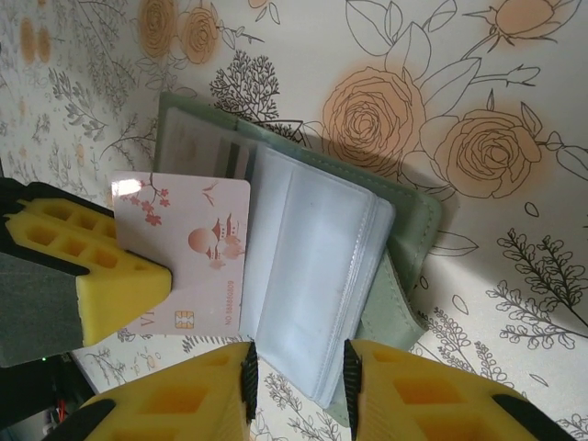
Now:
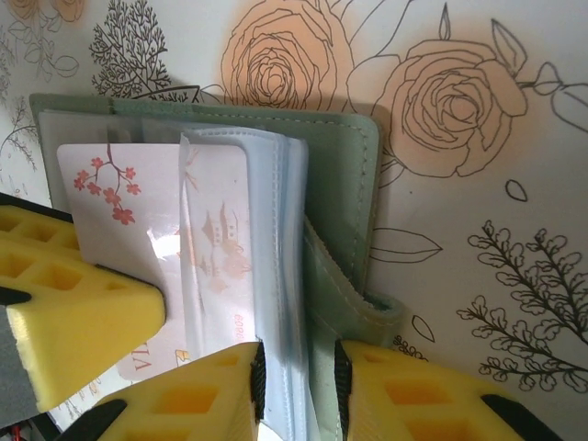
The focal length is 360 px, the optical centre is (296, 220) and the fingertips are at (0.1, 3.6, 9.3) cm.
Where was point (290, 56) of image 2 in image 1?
[379, 108]
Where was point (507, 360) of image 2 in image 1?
[520, 327]
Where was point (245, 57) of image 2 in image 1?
[344, 105]
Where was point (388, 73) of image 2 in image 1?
[449, 127]
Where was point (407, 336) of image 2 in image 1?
[448, 310]
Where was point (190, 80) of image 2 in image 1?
[296, 116]
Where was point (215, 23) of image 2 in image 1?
[323, 80]
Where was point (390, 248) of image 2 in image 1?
[441, 245]
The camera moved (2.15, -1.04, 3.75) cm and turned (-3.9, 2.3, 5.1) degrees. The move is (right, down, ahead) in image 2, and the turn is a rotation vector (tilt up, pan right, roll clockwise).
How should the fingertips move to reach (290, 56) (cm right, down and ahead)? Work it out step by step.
Match in image 1: (379, 108)
Lens distortion: small
Corrected for the turn = (379, 108) rotated by (3.9, -2.3, -5.1) degrees = (354, 75)
Shift in x = 354 - 290 = 64 px
Pixels from centre = 354 - 296 = 58 px
Depth = (focal length · move right - pixels from centre · move ahead) / shift = (360 · 2.15 - 58 · 3.75) / 64 = (774 - 217.5) / 64 = 556.5 / 64 = 8.7 cm
Right of the camera = (x - centre x) · depth / focal length = (290 - 296) · 8.7 / 360 = -0.1 cm
Down from the camera = (y - centre y) · depth / focal length = (56 - 220) · 8.7 / 360 = -4.0 cm
Offset = (right, down, depth) - fingertips = (-0.1, -4.0, 8.7) - (0.1, 3.6, 9.3) = (-0.2, -7.6, -0.6) cm
Would the fingertips close on that exact spot? no
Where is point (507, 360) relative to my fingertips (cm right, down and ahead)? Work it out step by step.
Match in image 1: (520, 327)
Lens distortion: small
Corrected for the turn = (520, 327) rotated by (3.9, -2.3, -5.1) degrees = (504, 280)
Shift in y = 280 - 360 = -80 px
Pixels from centre = 280 - 220 = 60 px
Depth = (focal length · move down - pixels from centre · move ahead) / shift = (360 · (-1.04) - 60 · 3.75) / (-80) = (-374.4 - 225) / (-80) = -599.4 / (-80) = 7.5 cm
Right of the camera = (x - centre x) · depth / focal length = (507 - 296) · 7.5 / 360 = 4.4 cm
Down from the camera = (y - centre y) · depth / focal length = (360 - 220) · 7.5 / 360 = 2.9 cm
Offset = (right, down, depth) - fingertips = (4.4, 2.9, 7.5) - (0.1, 3.6, 9.3) = (4.3, -0.7, -1.8) cm
Would the fingertips close on that exact spot? maybe
